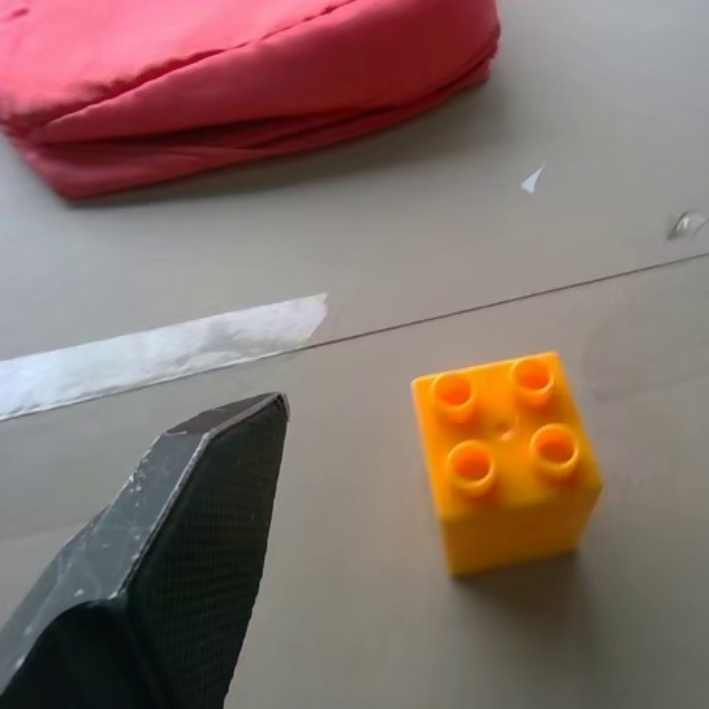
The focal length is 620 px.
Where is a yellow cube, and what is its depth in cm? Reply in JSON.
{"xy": [504, 459], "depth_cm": 12.0}
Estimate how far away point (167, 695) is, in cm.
6.2
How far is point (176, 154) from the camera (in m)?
0.224
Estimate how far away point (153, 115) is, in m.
0.219
